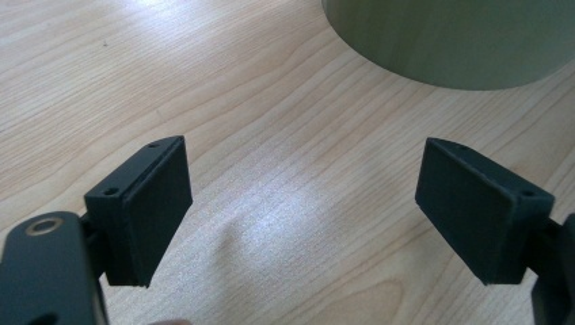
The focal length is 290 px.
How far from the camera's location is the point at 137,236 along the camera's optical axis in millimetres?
70

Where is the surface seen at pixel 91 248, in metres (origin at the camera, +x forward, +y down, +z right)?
(0.065, 0.019, -0.044)

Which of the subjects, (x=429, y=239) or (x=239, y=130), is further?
(x=239, y=130)

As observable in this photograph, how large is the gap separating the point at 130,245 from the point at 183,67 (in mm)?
131

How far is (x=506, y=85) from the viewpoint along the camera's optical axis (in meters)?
0.154

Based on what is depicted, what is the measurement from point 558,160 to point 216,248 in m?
0.162

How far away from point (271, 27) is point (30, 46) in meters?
0.154

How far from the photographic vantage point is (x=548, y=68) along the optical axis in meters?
0.149

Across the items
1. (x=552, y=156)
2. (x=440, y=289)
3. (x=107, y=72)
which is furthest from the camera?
(x=107, y=72)

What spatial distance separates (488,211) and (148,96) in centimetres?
16.3

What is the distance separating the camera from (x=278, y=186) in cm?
13.5

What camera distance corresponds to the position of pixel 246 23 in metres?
0.190

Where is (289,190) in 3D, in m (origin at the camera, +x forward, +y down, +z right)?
(0.134, 0.013, 0.002)

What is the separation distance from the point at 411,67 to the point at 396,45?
1.5cm

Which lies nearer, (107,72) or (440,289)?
(440,289)

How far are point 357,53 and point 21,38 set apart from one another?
21.5 cm

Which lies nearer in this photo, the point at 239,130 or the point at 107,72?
the point at 239,130

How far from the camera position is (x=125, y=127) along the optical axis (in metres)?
0.153

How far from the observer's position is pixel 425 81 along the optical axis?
16.0 cm

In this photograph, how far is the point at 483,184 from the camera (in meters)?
0.073

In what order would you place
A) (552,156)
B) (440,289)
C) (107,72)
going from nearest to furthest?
(440,289)
(552,156)
(107,72)

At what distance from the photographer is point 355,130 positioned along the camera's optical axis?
148mm

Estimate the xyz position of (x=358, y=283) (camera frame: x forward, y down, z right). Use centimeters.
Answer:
(11.5, 4.8, 2.8)
